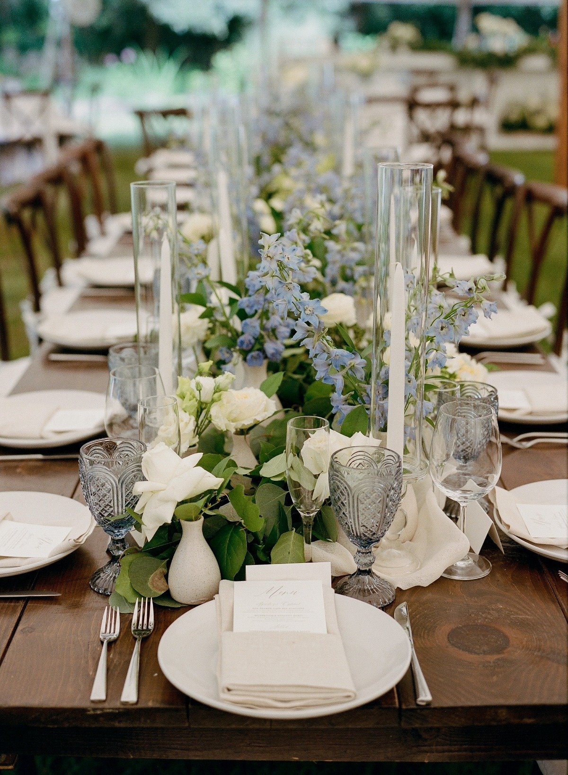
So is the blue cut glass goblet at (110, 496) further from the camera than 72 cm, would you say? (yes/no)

Yes

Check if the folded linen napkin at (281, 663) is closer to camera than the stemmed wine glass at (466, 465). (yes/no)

Yes

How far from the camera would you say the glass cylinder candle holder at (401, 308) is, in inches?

Approximately 61.6 in.

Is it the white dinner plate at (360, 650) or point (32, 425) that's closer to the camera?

Closer: the white dinner plate at (360, 650)

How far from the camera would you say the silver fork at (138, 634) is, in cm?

Its depth is about 149.9 cm.

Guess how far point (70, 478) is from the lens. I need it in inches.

The camera is 76.0 in from point (70, 478).

